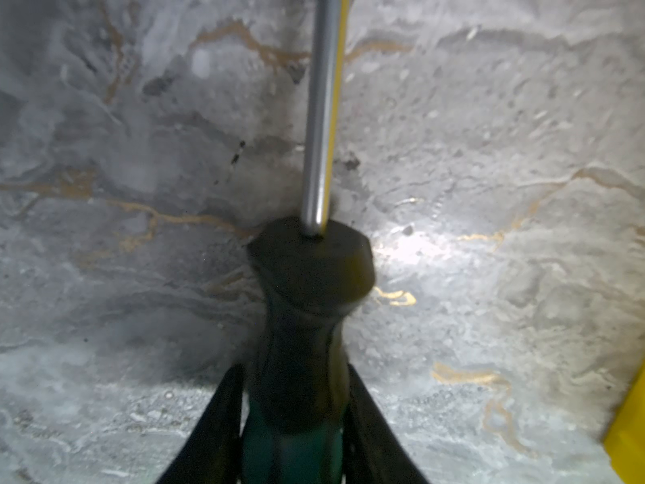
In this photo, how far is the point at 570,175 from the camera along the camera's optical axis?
70 millimetres

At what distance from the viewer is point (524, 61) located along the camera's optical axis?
5.9 centimetres

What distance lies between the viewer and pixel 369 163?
0.064 metres

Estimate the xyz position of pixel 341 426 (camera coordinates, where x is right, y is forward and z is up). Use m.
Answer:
(0.004, 0.073, -0.044)

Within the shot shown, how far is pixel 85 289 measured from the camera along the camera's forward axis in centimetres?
7.0

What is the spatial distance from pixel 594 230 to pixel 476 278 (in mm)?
30

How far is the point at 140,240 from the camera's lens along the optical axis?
0.066 m

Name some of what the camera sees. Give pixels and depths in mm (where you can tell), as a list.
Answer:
- screwdriver (302, 319)
- marbled tabletop (80, 251): 66 mm

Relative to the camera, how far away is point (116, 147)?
0.057 m

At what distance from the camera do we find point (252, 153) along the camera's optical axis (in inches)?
2.38

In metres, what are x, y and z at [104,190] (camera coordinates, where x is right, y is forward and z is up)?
(-0.053, 0.060, 0.012)

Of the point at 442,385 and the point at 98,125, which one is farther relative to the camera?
the point at 442,385

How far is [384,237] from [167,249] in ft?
0.188

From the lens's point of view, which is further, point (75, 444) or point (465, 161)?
point (75, 444)

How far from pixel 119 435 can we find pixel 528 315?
145mm

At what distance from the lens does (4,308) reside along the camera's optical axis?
0.071 m

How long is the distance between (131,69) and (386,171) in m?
0.059
